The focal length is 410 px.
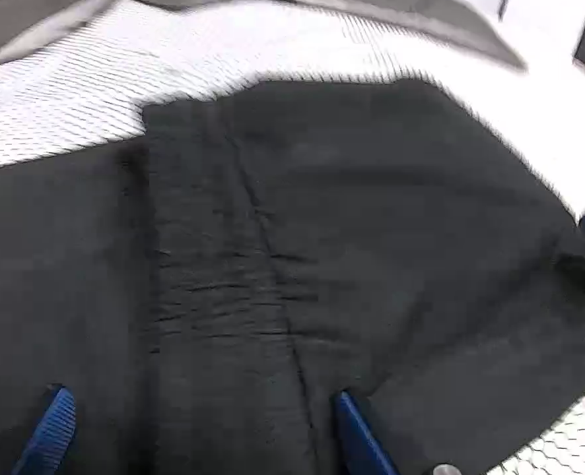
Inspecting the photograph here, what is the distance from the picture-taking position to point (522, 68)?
0.652m

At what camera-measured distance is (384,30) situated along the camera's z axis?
1.915 ft

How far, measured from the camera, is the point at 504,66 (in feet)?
2.032

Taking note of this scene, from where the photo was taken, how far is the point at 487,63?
0.598 m

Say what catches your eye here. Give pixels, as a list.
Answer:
- black pants (213,278)

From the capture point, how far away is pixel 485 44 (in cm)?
63.8
